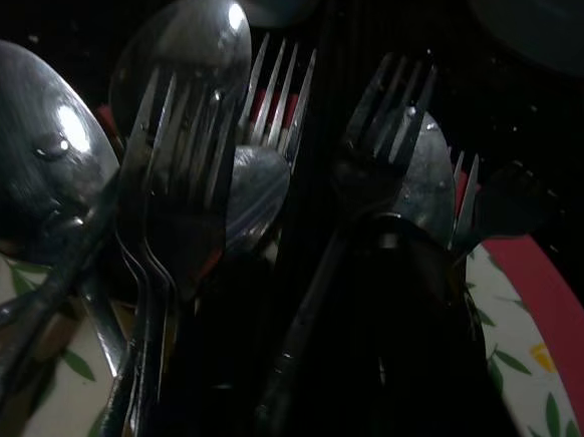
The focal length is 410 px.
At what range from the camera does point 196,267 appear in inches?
4.06

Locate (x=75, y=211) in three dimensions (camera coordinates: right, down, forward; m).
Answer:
(-0.057, -0.002, 0.106)

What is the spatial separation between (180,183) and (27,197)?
0.127 ft

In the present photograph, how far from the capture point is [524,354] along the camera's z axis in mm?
127

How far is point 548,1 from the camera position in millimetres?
217

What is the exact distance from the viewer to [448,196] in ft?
0.44

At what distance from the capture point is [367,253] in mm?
95

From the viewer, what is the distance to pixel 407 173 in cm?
13.0

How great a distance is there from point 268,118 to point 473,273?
0.09m

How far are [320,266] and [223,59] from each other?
2.83 inches

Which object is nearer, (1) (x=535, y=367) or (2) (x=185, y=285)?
(2) (x=185, y=285)

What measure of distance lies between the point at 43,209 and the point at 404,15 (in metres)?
0.21

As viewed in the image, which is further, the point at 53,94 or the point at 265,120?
the point at 265,120

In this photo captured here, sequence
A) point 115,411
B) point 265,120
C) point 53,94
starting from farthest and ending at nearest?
point 265,120 > point 53,94 > point 115,411

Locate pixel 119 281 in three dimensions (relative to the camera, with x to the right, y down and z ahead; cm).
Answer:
(-4.4, 1.6, 10.3)

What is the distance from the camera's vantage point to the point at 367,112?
0.13 metres

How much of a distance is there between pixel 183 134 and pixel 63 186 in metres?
0.03

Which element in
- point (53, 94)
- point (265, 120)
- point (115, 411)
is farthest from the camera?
point (265, 120)

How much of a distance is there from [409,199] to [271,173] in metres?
0.04

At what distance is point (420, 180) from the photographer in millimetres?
130

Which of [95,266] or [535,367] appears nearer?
[95,266]

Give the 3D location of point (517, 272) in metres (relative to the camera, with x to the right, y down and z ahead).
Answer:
(0.075, 0.018, 0.137)

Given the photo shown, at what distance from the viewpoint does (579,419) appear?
12.0 centimetres
